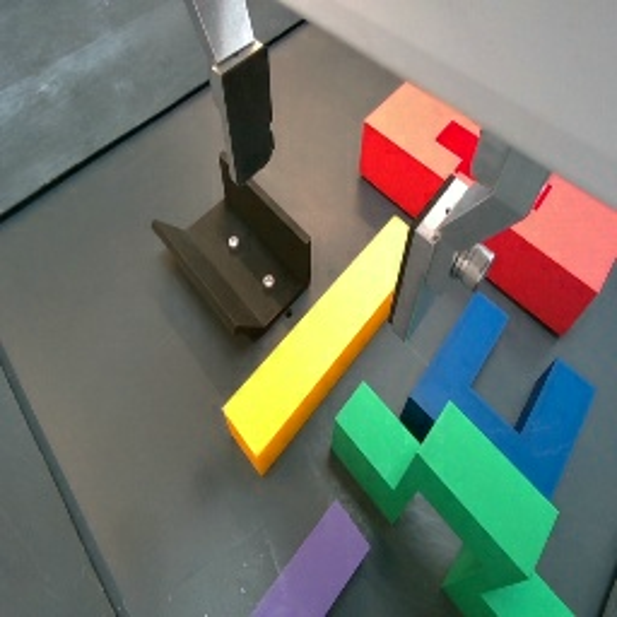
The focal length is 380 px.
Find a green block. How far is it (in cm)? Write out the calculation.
Pixel: (369, 439)
Edges: (352, 475), (405, 429)
Size in pixels = √((405 - 352)² + (475 - 429)²) = 70 px
Real size ≈ 4.8 cm
Depth = focal length · real size / size in pixels = 380 · 4.8 / 70 = 26.1 cm
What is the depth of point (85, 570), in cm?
24.3
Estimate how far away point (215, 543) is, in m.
0.261
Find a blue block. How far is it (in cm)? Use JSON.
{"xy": [541, 444], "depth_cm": 26.1}
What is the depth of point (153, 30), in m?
0.454
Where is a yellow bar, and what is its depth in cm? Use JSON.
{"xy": [290, 384], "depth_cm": 27.2}
